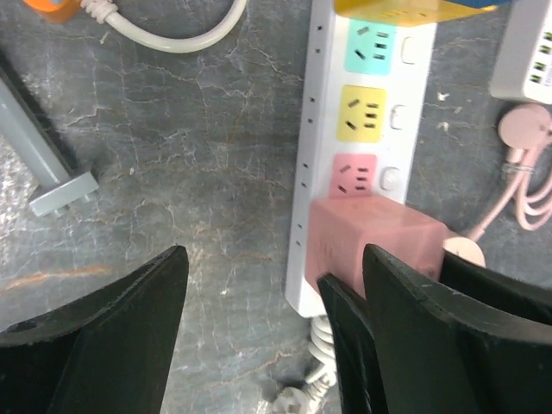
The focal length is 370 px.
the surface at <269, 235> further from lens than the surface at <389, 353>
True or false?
true
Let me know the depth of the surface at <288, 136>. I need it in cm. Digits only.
25.4
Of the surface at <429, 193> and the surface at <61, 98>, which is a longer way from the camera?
surface at <429, 193>
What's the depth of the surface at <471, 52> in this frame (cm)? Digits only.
29.5
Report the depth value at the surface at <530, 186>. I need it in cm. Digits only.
37.4
